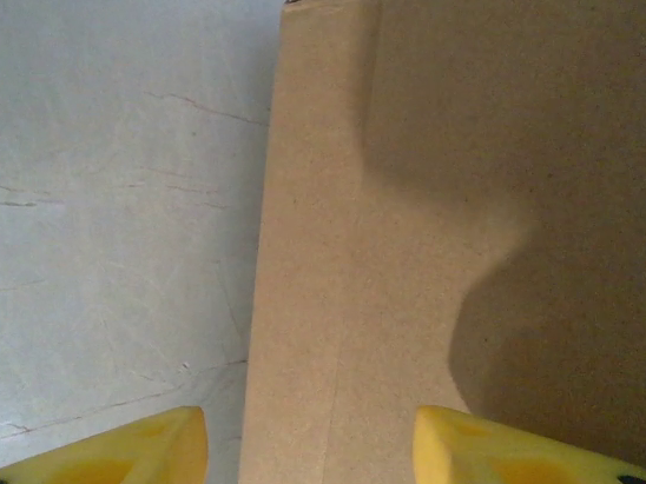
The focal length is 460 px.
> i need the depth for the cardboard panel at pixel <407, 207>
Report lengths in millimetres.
Approximately 100 mm.
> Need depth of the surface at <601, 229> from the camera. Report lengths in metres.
Approximately 0.07 m.
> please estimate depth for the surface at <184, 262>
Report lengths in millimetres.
Approximately 184 mm.
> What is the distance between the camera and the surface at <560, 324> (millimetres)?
Approximately 78 mm.
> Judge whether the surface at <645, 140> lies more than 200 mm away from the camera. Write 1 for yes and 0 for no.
0
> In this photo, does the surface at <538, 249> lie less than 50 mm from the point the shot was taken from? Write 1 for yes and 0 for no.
0
